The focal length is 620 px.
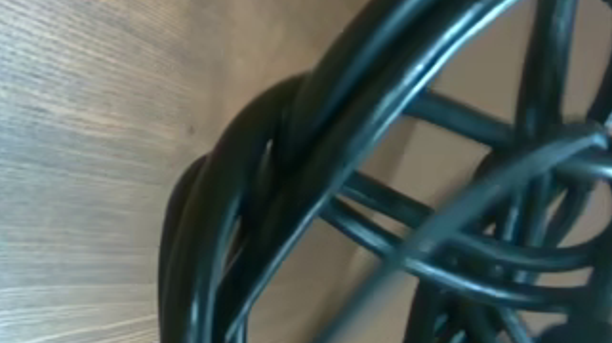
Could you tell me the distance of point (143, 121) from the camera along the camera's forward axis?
12.56 inches

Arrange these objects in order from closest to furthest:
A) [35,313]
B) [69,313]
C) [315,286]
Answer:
[35,313] → [69,313] → [315,286]

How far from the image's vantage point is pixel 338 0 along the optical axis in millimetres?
471

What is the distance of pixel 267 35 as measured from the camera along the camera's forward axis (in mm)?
399

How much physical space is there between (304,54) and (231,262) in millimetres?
379

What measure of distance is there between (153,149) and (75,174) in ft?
0.192

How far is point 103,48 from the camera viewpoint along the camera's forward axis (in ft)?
0.885

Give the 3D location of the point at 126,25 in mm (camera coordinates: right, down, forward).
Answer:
(-83, -68, 277)

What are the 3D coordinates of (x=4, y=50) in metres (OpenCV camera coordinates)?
(-0.115, -0.047, 0.221)

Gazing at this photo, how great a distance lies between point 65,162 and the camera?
0.277m

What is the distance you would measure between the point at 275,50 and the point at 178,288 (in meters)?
0.346

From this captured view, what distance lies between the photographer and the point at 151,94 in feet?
1.034

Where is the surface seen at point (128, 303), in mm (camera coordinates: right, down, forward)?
(-114, 85, 384)

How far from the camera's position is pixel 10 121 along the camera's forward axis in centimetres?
23.7

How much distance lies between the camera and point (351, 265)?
875 millimetres

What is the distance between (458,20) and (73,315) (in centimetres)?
30.7

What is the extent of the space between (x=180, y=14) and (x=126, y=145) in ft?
0.241

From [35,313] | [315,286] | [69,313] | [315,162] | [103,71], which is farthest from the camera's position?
[315,286]

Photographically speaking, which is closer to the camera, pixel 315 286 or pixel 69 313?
pixel 69 313

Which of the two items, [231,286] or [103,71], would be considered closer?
[231,286]

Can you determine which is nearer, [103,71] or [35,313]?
[103,71]

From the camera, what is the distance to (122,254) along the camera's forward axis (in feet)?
1.157

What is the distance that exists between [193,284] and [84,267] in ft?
0.875
